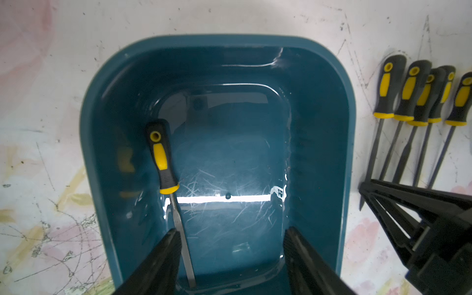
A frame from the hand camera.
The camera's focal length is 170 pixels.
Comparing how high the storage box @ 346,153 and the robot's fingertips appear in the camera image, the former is higher.
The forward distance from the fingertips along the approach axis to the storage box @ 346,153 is 0.04 m.
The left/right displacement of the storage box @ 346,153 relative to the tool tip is 0.08 m right.
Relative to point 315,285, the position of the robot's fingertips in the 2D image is higher.
